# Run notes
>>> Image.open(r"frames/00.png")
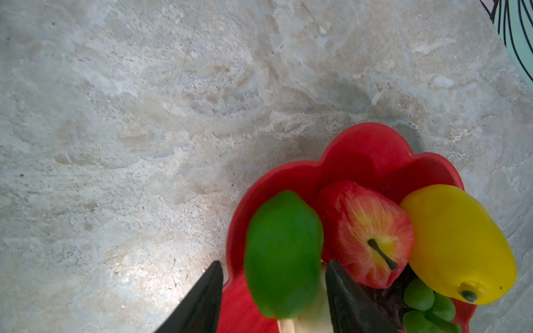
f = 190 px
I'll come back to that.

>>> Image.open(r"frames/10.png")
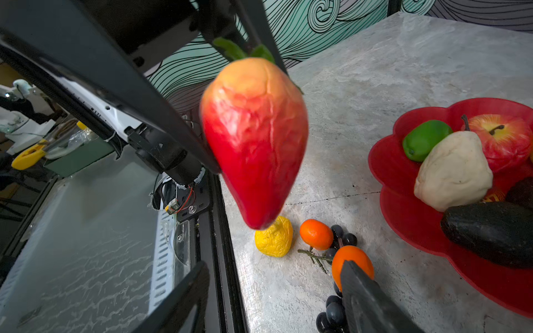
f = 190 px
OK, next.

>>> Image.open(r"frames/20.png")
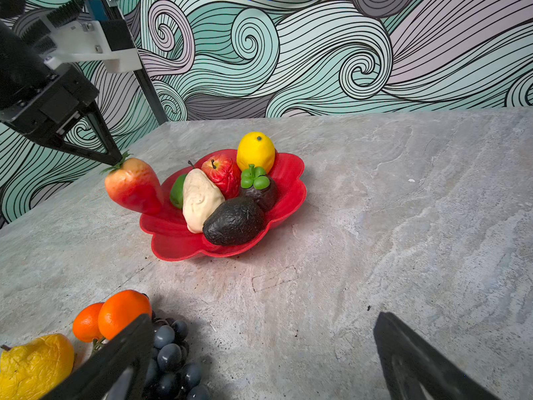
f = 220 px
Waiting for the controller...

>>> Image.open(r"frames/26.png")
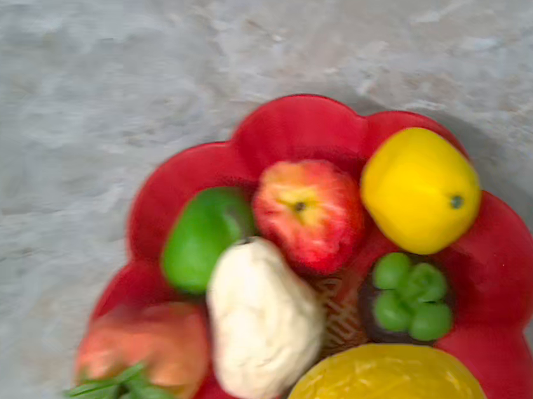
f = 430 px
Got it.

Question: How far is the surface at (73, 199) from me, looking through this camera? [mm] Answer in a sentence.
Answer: I'd say 357 mm.

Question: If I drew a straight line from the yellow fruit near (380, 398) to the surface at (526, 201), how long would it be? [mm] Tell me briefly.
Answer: Somewhere around 268 mm.

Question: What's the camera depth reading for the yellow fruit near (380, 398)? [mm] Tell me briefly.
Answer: About 82 mm.

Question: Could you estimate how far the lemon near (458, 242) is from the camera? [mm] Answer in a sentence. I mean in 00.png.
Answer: It's about 117 mm away.

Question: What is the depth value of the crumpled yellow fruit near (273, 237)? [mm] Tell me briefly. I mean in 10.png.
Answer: Approximately 244 mm.

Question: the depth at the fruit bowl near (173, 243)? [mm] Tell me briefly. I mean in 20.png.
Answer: Depth: 306 mm.

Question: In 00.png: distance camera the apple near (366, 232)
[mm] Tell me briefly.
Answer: Around 119 mm.

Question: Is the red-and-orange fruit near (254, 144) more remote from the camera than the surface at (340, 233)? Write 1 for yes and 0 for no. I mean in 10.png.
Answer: 0

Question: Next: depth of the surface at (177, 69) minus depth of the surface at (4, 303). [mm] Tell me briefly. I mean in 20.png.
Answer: About 406 mm further away.

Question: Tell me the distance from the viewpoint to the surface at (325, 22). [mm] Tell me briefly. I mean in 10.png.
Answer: Approximately 618 mm.

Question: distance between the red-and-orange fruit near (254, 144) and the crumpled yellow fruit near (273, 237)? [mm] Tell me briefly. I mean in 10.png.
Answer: About 198 mm, straight-line.

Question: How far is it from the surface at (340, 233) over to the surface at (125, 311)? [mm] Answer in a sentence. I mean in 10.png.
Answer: I'd say 343 mm.

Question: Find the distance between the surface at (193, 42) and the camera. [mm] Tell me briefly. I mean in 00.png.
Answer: Roughly 149 mm.

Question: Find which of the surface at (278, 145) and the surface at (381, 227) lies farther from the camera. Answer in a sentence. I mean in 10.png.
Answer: That would be the surface at (381, 227).

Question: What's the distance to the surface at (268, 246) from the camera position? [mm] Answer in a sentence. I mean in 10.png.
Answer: Its depth is about 248 mm.

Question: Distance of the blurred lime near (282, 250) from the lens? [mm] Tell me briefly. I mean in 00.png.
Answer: Roughly 93 mm.

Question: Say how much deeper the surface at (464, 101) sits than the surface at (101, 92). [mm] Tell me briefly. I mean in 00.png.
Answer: About 111 mm further away.

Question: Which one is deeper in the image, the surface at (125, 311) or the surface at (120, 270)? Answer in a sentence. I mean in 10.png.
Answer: The surface at (120, 270) is deeper.

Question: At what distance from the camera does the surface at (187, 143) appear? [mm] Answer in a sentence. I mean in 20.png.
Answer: The surface at (187, 143) sits about 656 mm away.

